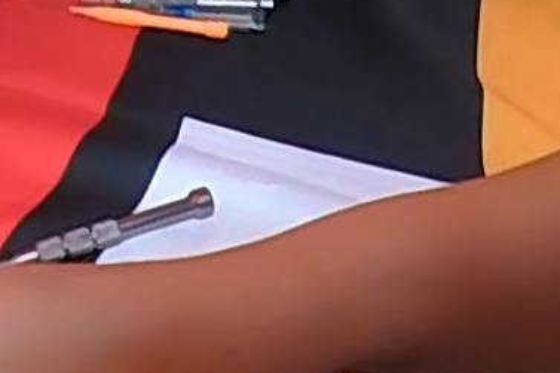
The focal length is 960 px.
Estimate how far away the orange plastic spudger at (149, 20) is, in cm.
49.5
